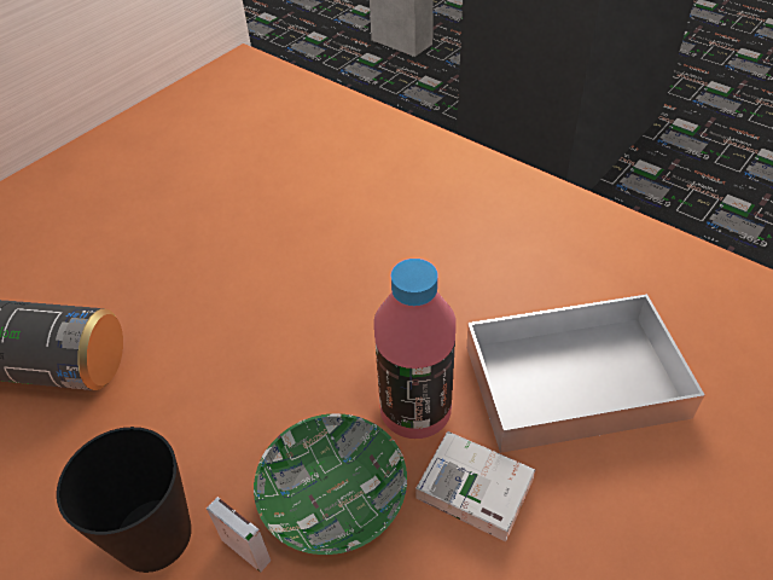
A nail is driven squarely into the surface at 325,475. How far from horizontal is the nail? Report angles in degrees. 90
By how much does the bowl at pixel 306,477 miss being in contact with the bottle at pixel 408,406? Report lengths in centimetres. 1.6
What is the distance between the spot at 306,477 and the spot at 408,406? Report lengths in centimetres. 9.2
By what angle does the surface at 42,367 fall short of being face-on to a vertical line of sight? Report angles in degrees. 70
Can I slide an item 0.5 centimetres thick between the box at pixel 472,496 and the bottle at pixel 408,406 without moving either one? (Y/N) Y.
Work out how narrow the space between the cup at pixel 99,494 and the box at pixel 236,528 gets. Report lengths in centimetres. 1.6
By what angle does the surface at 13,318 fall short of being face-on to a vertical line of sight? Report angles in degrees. 2
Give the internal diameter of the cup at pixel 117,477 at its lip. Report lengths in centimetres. 6.9
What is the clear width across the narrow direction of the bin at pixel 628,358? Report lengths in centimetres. 9.8
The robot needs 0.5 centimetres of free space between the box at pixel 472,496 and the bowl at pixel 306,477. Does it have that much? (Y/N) Y.
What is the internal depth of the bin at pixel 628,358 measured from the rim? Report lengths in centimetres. 3.0
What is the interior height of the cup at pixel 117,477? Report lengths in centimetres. 8.1
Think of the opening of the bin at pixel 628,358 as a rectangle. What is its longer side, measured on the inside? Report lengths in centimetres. 14.9
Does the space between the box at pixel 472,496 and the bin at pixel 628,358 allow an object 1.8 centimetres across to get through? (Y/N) N.
